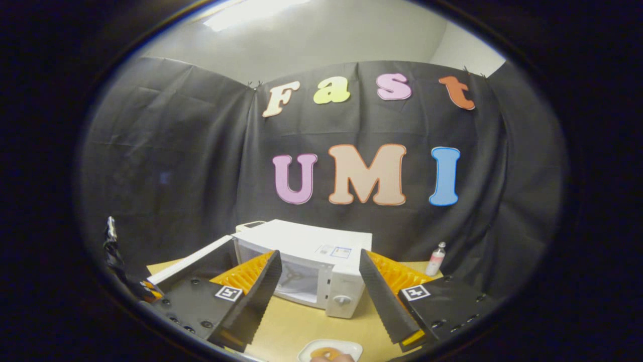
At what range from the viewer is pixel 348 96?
737mm

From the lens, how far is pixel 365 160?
2.362 feet

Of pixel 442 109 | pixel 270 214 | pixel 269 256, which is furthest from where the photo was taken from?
pixel 270 214

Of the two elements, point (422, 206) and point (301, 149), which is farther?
point (301, 149)

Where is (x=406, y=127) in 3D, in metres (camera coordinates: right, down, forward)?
(0.392, -0.300, 0.634)

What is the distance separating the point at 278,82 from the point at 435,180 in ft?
4.044

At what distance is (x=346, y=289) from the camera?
0.965ft

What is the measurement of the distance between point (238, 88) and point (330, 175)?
1.094m

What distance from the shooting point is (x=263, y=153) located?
0.955 metres

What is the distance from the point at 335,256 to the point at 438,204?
0.558 meters

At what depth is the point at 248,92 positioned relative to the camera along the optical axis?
1.019 m

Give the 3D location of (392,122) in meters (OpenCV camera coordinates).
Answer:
(0.332, -0.335, 0.659)

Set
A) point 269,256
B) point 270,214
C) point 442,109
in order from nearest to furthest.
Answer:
point 269,256, point 442,109, point 270,214

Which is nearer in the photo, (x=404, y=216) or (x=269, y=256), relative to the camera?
(x=269, y=256)

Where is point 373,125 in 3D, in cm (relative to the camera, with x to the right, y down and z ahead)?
(24.6, -31.9, 69.6)

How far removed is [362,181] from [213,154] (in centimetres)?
95.4

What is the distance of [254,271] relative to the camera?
3.95 inches

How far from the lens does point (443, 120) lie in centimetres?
54.9

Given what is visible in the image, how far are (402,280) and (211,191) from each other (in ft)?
3.681

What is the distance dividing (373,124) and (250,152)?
0.809 meters

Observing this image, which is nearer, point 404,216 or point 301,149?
point 404,216

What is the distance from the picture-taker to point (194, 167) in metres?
0.772

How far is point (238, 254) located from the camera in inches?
17.21
